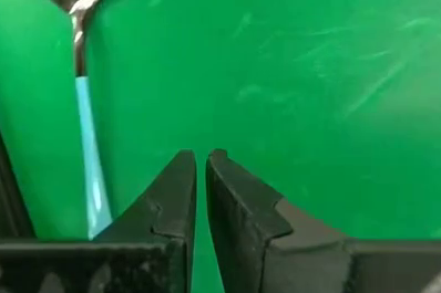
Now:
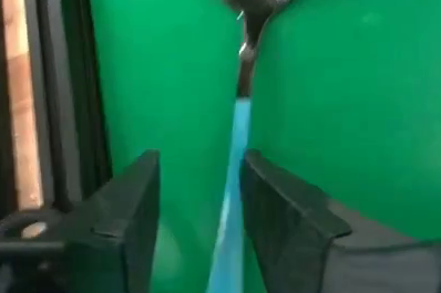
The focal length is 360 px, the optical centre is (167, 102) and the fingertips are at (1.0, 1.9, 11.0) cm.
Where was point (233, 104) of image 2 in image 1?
[75, 83]
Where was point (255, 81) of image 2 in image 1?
[88, 62]
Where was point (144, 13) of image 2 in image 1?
[8, 25]
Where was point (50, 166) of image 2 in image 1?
out of view
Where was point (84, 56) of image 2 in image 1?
out of view
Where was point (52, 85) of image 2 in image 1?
out of view
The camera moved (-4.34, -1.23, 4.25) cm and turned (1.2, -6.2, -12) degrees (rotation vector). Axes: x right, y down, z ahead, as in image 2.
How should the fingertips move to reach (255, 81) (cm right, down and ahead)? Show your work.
In image 1: (88, 62)
Lens distortion: small
Corrected for the turn = (88, 62) rotated by (-1.2, 6.2, 12) degrees = (137, 59)
Parallax in x = 137 - 255 = -118 px
Pixels from centre = 137 - 167 = -30 px
Depth = (focal length * move right - pixels from centre * move ahead) / parallax = (360 * (-4.34) - (-30) * 4.25) / (-118) = (-1562.4 - (-127.5)) / (-118) = -1434.9 / (-118) = 12.2 cm
Right of the camera = (x - centre x) * depth / focal length = (255 - 167) * 12.2 / 360 = 3.0 cm
Down from the camera = (y - centre y) * depth / focal length = (81 - 102) * 12.2 / 360 = -0.7 cm
Offset = (right, down, depth) - fingertips = (3.0, -0.7, 12.2) - (1.0, 1.9, 11.0) = (2.0, -2.6, 1.2) cm
Between the fingers? no
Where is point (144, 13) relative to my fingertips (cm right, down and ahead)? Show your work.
In image 1: (8, 25)
Lens distortion: small
Corrected for the turn = (8, 25) rotated by (-1.2, 6.2, 12) degrees = (71, 10)
Parallax in x = 71 - 144 = -73 px
Pixels from centre = 71 - 167 = -96 px
Depth = (focal length * move right - pixels from centre * move ahead) / parallax = (360 * (-4.34) - (-96) * 4.25) / (-73) = (-1562.4 - (-408)) / (-73) = -1154.4 / (-73) = 15.8 cm
Right of the camera = (x - centre x) * depth / focal length = (144 - 167) * 15.8 / 360 = -1.0 cm
Down from the camera = (y - centre y) * depth / focal length = (13 - 102) * 15.8 / 360 = -3.9 cm
Offset = (right, down, depth) - fingertips = (-1.0, -3.9, 15.8) - (1.0, 1.9, 11.0) = (-2.0, -5.8, 4.8) cm
Between the fingers? no
